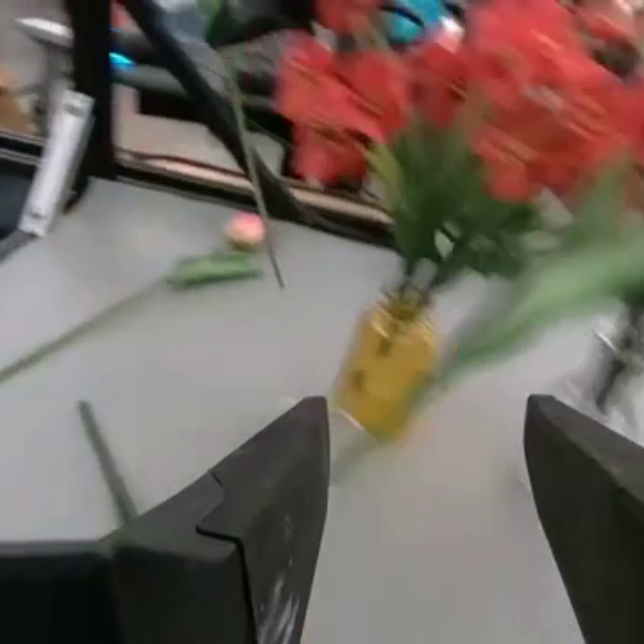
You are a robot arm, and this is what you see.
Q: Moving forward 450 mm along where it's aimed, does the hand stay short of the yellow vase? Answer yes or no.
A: no
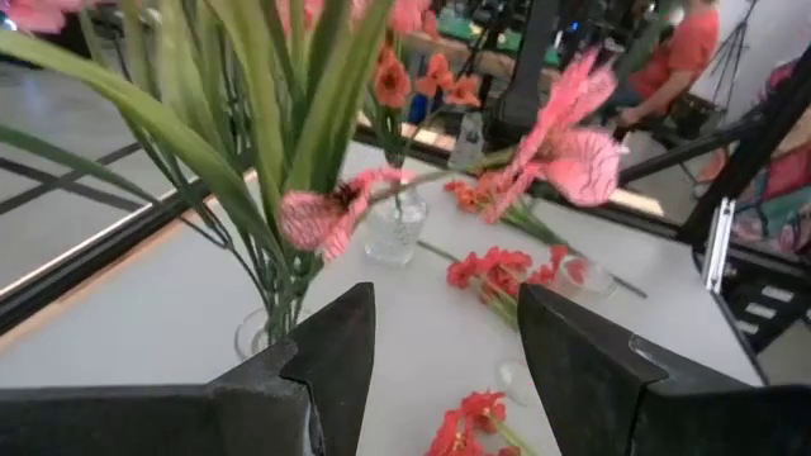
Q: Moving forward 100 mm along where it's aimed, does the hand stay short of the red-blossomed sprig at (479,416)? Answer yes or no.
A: yes
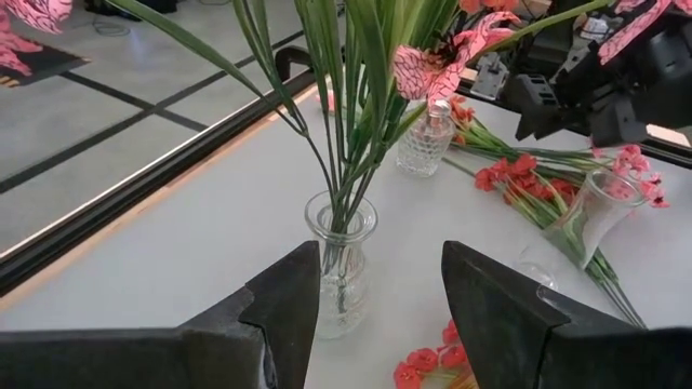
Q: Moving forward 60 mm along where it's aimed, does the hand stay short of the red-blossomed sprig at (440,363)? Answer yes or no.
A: yes
